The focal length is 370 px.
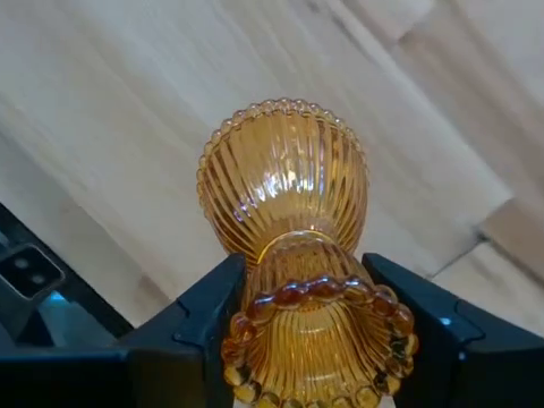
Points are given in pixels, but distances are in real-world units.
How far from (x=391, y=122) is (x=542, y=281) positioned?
0.177m

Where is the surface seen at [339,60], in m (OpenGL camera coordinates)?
(0.049, 0.105, -0.268)

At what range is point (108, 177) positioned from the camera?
0.264m

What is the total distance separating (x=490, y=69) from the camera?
258mm

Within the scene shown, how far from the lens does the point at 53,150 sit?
0.263 metres

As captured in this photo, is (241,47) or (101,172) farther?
(101,172)

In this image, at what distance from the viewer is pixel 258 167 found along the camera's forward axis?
126 mm

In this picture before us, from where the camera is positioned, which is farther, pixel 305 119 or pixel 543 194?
pixel 543 194

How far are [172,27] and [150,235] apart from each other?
0.469 ft

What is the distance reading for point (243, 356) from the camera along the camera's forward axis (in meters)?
0.076

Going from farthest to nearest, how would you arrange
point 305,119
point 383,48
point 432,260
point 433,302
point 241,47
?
point 432,260, point 383,48, point 241,47, point 305,119, point 433,302

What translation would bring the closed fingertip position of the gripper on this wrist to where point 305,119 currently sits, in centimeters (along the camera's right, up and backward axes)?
(0.1, 4.9, -2.4)

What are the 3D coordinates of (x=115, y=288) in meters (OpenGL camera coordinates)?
(-0.143, -0.077, -0.334)

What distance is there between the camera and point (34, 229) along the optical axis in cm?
32.9

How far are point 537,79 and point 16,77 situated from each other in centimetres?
36.6

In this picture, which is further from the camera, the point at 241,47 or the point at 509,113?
the point at 509,113

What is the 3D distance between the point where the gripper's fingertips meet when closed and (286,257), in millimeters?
21

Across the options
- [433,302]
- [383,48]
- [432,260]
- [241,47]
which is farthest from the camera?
[432,260]

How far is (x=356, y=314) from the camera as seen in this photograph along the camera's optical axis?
0.296ft

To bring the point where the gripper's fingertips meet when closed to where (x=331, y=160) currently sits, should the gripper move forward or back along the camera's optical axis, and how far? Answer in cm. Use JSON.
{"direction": "forward", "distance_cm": 1.9}

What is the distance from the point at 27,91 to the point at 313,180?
0.781 ft

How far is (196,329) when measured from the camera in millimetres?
63

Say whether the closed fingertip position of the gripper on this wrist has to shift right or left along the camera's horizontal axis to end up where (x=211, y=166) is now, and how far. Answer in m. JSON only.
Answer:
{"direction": "left", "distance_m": 0.033}

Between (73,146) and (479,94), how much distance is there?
29.5 centimetres

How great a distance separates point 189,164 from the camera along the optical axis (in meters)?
0.255

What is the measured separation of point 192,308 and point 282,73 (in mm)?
196

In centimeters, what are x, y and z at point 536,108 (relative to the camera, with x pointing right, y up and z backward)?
(19.0, 6.9, -26.0)
